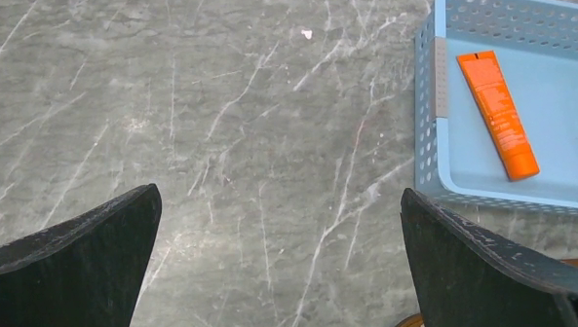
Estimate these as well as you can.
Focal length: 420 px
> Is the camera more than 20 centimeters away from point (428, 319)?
Nope.
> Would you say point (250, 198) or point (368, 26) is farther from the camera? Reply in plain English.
Point (368, 26) sits farther back.
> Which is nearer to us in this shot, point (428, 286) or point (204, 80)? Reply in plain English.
It looks like point (428, 286) is nearer.
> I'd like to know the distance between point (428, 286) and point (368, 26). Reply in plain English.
They're about 40.0 centimeters apart.
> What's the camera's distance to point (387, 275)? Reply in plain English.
It's roughly 40.3 centimeters from the lens.
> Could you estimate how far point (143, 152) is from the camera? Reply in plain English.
39.9 centimeters from the camera.
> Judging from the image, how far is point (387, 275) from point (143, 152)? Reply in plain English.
Close to 25.9 centimeters.
